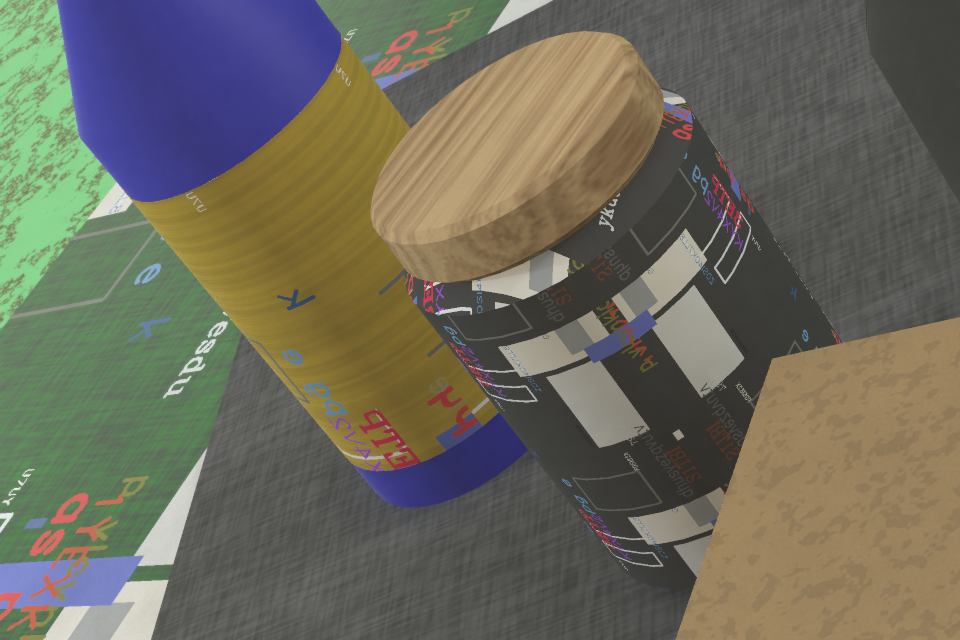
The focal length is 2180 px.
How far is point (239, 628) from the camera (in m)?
0.604
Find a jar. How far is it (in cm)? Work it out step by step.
Position in the image: (599, 285)
Edges: (492, 401), (750, 201)
Span in the image = √((750 - 492)² + (401 - 201)²) = 326 px
Actual span ≈ 7.2 cm
Depth = focal length · actual span / span in the image = 2180 · 7.2 / 326 = 48.1 cm
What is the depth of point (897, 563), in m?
0.377
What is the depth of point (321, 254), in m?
0.549
